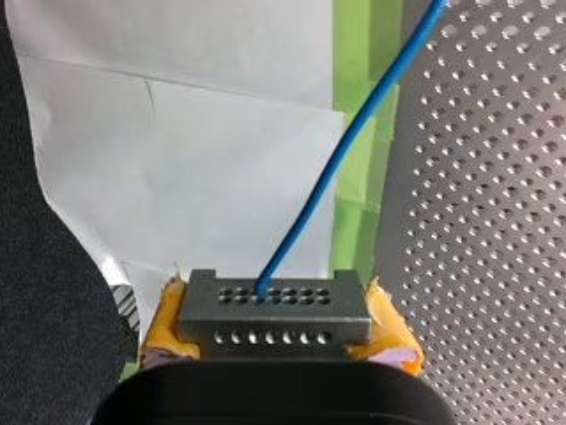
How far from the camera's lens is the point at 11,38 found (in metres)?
0.531

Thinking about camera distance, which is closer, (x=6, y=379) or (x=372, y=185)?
(x=372, y=185)

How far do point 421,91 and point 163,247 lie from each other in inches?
13.71

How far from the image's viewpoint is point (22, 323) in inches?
22.67

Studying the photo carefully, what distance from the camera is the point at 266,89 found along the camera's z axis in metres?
0.455

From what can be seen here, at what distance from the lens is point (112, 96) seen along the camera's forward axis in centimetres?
52.1

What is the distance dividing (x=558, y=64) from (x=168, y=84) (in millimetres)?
314

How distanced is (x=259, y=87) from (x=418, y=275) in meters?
0.223

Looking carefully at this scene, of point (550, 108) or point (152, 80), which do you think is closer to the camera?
point (550, 108)

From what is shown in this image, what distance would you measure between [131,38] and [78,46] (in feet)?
0.217

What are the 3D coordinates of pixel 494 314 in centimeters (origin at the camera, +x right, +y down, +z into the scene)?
(19.1, 9.2, 48.8)

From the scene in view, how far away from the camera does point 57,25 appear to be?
50.7cm

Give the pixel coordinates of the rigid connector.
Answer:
[275,307]

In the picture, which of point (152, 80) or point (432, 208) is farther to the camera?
point (152, 80)

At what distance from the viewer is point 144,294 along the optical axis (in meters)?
0.691

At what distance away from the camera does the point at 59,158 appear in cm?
59.2

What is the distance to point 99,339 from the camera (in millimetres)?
681

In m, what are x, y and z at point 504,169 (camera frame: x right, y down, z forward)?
(0.171, -0.033, 0.418)
